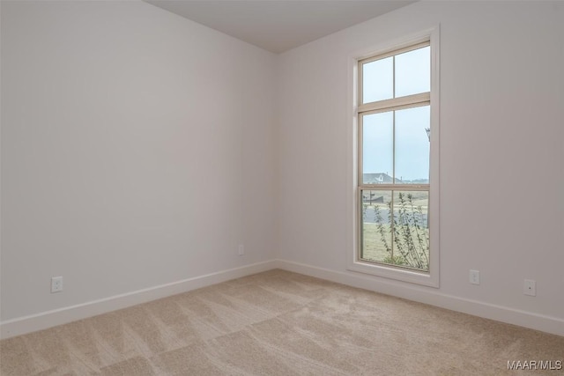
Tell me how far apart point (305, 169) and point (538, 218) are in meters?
2.33

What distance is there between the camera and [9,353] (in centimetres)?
222

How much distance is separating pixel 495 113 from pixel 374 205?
1.39 meters

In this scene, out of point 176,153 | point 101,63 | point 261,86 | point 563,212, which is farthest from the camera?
point 261,86

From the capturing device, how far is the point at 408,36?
321 centimetres

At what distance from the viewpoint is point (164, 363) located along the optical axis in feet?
6.89

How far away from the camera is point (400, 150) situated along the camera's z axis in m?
3.40

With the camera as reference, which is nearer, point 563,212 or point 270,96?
point 563,212

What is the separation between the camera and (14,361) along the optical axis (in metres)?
2.13

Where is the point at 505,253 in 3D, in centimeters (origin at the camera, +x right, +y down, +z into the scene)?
(175, 51, 270)

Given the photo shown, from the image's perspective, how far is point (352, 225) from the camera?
3695 mm

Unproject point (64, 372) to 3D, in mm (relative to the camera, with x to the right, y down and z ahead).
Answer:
(-1273, 1080, 2020)

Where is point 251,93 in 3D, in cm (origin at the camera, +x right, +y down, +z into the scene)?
(-37, -114, 418)

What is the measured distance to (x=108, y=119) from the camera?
117 inches

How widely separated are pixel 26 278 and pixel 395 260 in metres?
3.16

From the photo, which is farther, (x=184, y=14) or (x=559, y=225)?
(x=184, y=14)

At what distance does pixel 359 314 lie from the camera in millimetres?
2848

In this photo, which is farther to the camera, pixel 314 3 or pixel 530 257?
pixel 314 3

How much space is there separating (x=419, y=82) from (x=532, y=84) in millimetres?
925

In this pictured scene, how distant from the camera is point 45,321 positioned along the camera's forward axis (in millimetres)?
2607

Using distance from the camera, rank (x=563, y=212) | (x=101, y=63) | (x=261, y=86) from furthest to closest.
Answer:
(x=261, y=86)
(x=101, y=63)
(x=563, y=212)

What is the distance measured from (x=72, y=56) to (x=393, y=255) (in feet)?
11.1

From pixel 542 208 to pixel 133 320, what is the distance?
324cm
